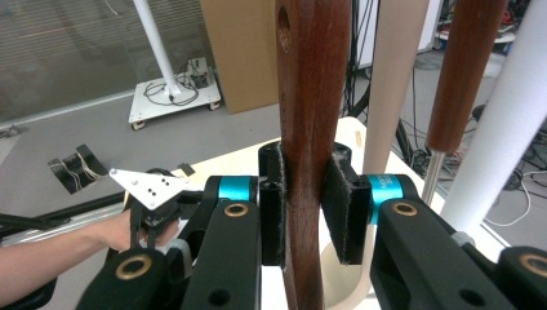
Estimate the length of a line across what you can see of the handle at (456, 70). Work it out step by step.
Real span ≈ 1.7 cm
Opposite edges: (443, 66), (480, 79)
Apparent span = √((480 − 443)² + (79 − 66)²) = 39 px
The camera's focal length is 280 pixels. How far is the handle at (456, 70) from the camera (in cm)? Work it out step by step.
Distance = focal length × real span / apparent span = 280 × 1.7 / 39 = 12.2 cm
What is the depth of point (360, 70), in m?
2.19
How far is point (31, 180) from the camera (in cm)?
173.7
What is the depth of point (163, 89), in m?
2.26
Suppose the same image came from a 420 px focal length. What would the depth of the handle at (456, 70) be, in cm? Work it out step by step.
Distance = focal length × real span / apparent span = 420 × 1.7 / 39 = 18.3 cm
